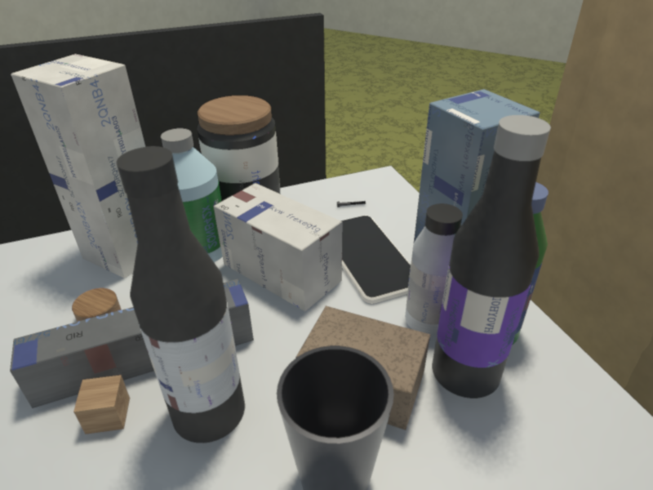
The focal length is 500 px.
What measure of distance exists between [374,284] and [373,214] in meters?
0.147

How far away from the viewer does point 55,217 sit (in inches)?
36.43

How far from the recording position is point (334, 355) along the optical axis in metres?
0.335

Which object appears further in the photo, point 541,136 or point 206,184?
point 206,184

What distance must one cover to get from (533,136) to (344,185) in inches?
16.69

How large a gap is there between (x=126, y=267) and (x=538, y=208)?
418 millimetres

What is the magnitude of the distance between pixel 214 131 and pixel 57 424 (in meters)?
0.314

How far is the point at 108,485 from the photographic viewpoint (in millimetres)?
365

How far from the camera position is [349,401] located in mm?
355

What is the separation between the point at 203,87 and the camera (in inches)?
35.08

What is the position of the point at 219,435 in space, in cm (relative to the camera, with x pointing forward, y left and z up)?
(39.1, 8.4, -14.9)

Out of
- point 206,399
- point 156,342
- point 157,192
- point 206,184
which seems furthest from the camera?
point 206,184

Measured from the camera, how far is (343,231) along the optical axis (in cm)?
60.3

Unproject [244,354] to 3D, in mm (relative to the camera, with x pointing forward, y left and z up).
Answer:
(462, 76, -101)

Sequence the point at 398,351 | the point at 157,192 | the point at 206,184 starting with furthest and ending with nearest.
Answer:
the point at 206,184 → the point at 398,351 → the point at 157,192

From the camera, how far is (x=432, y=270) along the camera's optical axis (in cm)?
43.2

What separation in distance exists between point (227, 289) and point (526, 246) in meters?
0.261

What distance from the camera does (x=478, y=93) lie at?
1.531 ft

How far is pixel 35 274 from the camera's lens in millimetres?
558

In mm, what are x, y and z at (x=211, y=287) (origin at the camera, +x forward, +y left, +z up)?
(320, 74, -27)

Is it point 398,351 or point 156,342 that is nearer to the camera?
point 156,342

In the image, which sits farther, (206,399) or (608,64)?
(608,64)

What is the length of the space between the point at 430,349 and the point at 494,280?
0.142 meters
